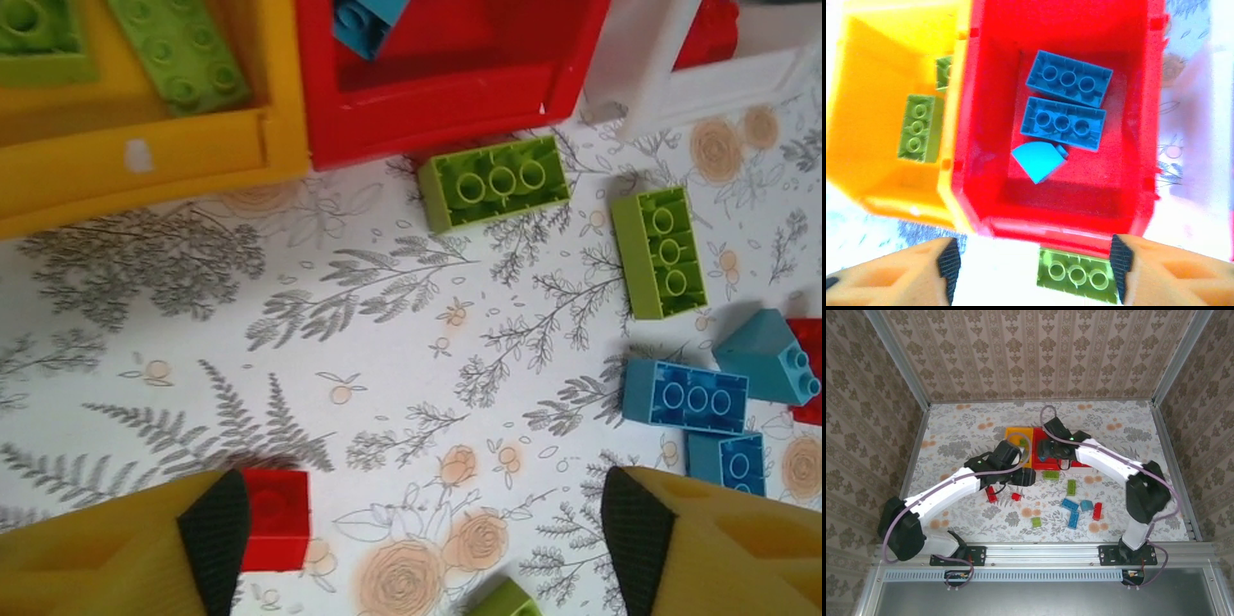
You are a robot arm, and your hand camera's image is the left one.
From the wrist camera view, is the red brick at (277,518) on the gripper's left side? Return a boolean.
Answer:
True
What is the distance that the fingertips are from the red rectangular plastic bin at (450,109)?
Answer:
15.3 centimeters
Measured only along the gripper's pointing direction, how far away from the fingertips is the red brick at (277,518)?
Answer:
6.1 centimeters
